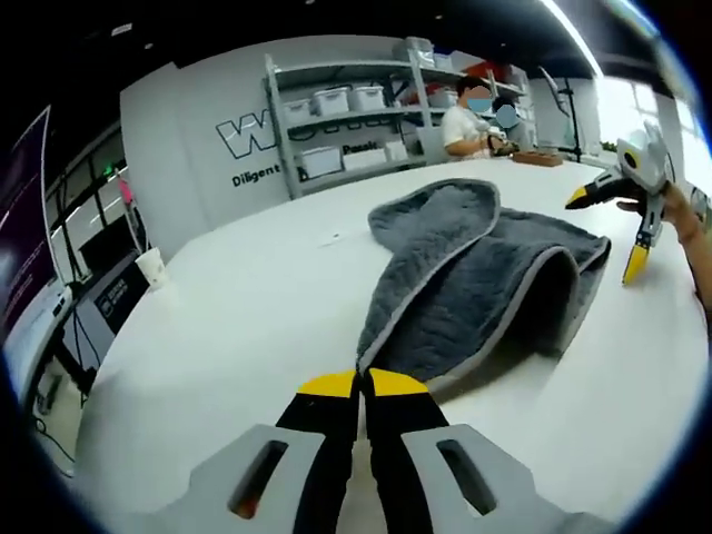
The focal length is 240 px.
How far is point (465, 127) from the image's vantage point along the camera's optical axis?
1269mm

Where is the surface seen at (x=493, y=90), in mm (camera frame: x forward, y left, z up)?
(2371, -1998, 2631)

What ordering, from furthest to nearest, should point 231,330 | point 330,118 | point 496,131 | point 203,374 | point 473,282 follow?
point 330,118 > point 496,131 > point 231,330 > point 203,374 > point 473,282

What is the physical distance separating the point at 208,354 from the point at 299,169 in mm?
2279

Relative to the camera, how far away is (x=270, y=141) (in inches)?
85.60

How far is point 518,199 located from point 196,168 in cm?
263.9

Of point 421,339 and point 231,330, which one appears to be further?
point 231,330

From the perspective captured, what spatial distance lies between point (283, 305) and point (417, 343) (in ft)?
0.560

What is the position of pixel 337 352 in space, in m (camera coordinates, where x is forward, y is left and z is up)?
(0.182, 0.018, -0.069)

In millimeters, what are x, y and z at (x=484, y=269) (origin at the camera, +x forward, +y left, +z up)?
(151, -88, -3)

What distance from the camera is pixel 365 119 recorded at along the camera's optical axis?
249.6 cm

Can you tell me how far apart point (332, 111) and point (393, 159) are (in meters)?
0.916

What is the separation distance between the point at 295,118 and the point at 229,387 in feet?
7.390

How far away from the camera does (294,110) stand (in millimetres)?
1766

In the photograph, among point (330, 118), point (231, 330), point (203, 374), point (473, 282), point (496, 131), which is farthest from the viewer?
point (330, 118)

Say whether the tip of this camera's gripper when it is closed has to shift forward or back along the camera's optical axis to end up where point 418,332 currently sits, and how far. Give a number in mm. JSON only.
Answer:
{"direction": "forward", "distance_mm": 21}

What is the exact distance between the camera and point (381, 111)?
6.235ft

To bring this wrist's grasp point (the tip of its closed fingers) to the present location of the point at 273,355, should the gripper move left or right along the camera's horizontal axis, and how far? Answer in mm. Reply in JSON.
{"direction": "left", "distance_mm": 74}

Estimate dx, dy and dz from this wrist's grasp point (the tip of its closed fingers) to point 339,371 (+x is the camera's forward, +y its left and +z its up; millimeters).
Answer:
(39, 13, -28)

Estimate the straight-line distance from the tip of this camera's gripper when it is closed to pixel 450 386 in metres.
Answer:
0.067

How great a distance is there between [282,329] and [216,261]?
343 mm

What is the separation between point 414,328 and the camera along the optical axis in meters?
0.148

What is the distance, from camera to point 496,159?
3.811 feet

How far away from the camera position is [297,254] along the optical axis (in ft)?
1.262

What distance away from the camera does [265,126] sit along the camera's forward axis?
6.830 ft

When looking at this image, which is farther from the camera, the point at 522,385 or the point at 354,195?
the point at 354,195

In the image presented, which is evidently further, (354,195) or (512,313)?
(354,195)
